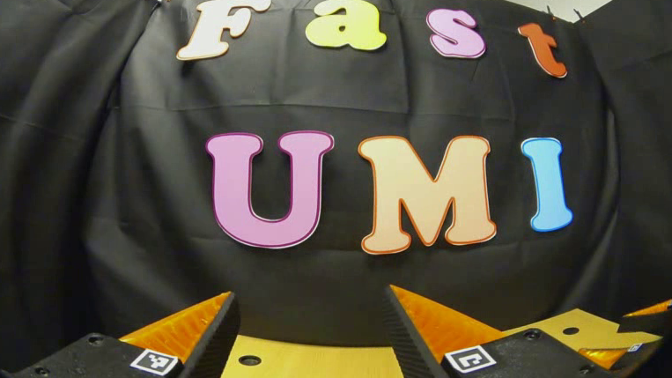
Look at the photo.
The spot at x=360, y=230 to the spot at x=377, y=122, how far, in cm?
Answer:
That's roughly 29 cm.
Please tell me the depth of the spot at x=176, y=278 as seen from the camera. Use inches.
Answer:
25 in from the camera.
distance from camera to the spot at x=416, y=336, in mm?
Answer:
103 mm from the camera.
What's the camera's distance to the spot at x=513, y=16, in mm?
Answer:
Looks like 750 mm.
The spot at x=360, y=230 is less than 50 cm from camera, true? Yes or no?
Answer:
no
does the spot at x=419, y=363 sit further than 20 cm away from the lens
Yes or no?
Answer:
no
